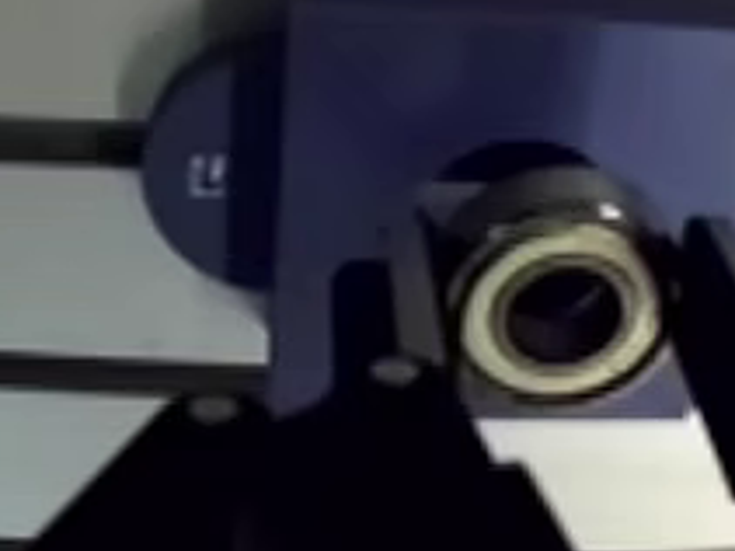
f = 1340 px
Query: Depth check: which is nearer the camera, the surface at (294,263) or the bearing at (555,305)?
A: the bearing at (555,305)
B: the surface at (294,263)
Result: A: the bearing at (555,305)
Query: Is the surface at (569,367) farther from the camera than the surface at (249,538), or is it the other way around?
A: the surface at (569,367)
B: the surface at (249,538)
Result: A: the surface at (569,367)
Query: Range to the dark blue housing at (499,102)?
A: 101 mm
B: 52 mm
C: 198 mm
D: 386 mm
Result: C: 198 mm
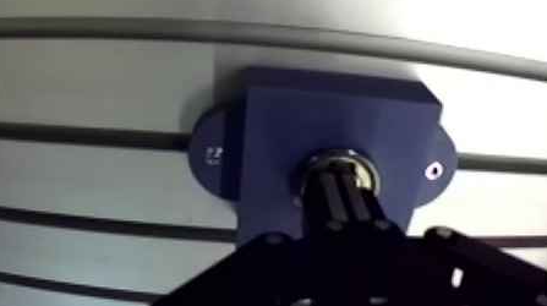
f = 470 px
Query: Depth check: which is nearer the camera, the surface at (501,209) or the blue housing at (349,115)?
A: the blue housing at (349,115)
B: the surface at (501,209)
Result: A: the blue housing at (349,115)
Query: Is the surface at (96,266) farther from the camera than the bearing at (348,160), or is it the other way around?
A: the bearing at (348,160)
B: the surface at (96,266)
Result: B: the surface at (96,266)
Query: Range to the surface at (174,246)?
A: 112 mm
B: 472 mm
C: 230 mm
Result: C: 230 mm
